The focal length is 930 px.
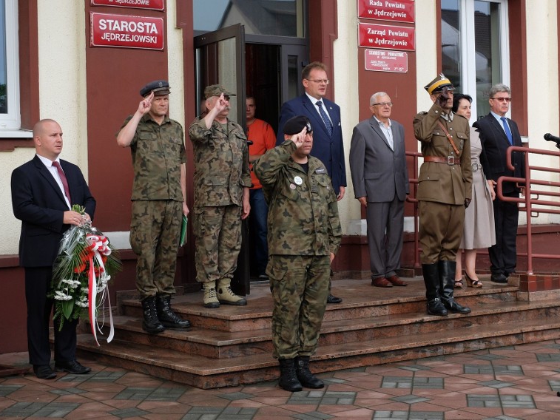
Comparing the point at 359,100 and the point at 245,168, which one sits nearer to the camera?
the point at 245,168

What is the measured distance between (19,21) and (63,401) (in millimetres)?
3600

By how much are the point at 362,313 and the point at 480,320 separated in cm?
113

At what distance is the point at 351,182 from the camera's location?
32.5 feet

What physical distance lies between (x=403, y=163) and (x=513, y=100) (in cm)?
323

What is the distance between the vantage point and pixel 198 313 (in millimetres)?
7303

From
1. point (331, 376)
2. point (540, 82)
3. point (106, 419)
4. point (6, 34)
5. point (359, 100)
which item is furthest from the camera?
point (540, 82)

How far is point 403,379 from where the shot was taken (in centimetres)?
654

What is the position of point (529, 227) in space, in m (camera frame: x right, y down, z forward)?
(2.45, 0.17, 9.10)

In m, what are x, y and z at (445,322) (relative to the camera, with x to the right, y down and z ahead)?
(1.41, 0.95, 7.88)

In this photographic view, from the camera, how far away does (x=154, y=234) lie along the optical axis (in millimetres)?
7140

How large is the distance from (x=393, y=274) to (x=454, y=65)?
3.41 meters

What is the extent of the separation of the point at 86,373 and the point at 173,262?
42.7 inches

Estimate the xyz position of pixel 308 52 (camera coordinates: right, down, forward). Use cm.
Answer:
(30, -167, 979)

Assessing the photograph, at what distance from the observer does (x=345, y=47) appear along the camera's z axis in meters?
9.79

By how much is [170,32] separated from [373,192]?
95.8 inches

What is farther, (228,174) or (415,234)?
(415,234)

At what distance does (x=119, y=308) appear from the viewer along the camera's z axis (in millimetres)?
8185

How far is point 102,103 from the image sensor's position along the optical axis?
820 centimetres

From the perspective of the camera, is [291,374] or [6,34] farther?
[6,34]

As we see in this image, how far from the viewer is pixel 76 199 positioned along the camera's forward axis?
22.9 ft

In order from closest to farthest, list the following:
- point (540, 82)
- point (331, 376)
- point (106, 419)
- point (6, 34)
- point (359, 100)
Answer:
1. point (106, 419)
2. point (331, 376)
3. point (6, 34)
4. point (359, 100)
5. point (540, 82)

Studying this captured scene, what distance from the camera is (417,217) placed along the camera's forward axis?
9979 millimetres
